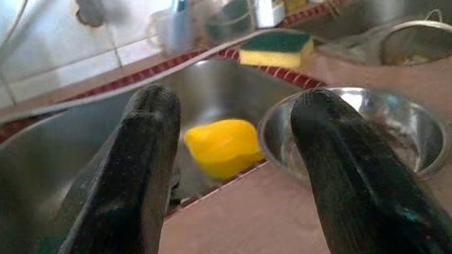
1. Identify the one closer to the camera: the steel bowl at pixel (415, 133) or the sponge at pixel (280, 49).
steel bowl
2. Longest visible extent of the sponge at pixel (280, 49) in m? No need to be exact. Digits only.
0.11
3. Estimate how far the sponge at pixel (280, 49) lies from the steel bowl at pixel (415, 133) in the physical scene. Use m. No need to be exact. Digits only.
0.23
